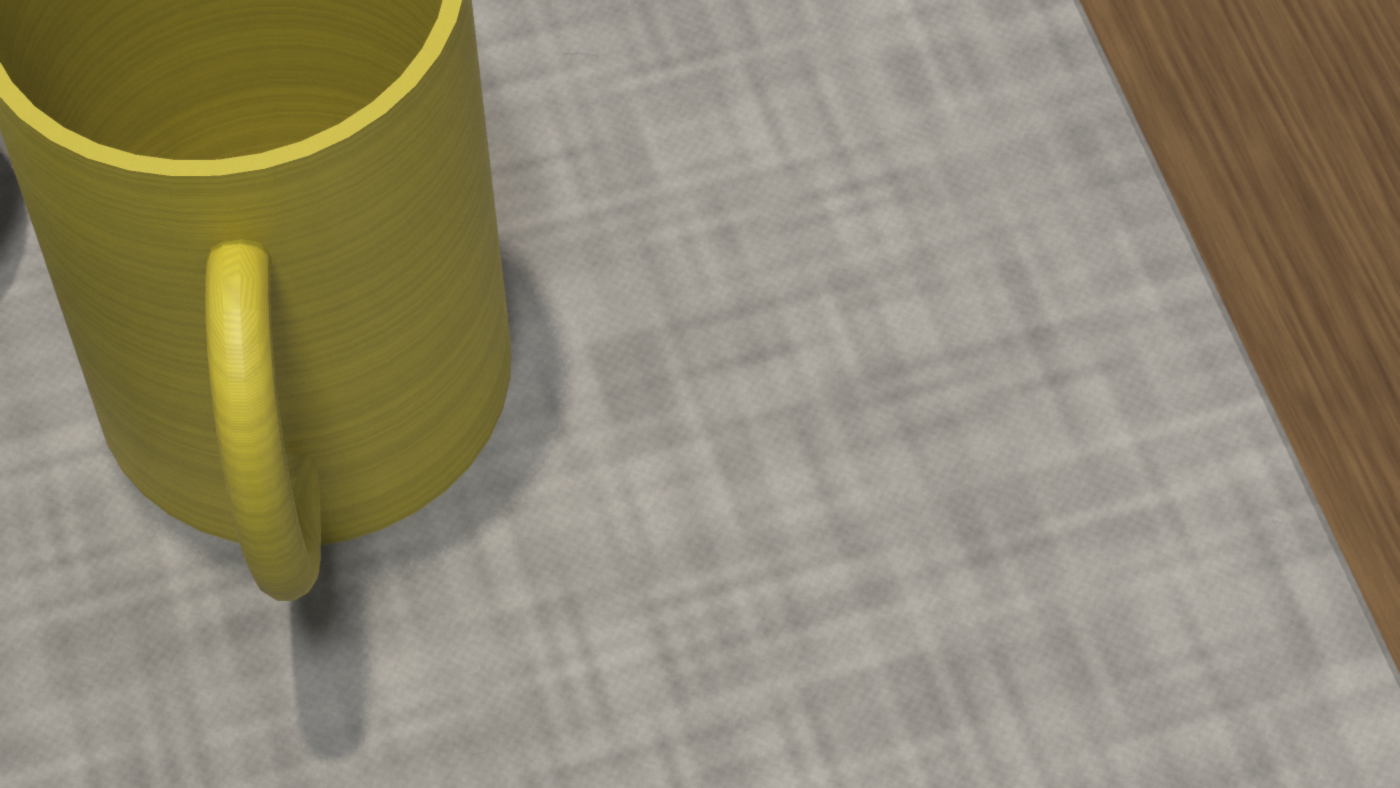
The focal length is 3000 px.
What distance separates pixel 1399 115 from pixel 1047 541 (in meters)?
0.996

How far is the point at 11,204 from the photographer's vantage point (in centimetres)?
59.0

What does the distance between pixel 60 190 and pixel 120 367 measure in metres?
0.050

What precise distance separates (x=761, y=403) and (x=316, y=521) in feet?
0.304

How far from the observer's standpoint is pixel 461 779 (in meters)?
0.524

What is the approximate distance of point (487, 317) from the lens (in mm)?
535

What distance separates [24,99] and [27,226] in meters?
0.131

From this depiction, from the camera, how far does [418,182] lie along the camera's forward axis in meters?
0.479

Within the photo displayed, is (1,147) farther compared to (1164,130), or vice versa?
(1164,130)

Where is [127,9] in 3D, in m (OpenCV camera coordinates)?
(-0.100, -0.067, 0.523)

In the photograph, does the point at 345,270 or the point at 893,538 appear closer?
the point at 345,270

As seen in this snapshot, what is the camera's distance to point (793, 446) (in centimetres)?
55.9

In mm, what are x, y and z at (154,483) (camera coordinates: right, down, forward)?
(-99, 16, 545)

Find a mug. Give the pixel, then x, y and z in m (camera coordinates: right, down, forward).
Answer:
(262, 240), at (-0.068, -0.024, 0.467)

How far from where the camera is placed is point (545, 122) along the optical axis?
60.0cm

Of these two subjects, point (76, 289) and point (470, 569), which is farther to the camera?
point (470, 569)

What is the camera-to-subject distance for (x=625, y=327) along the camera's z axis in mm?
574

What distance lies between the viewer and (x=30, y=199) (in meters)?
0.485
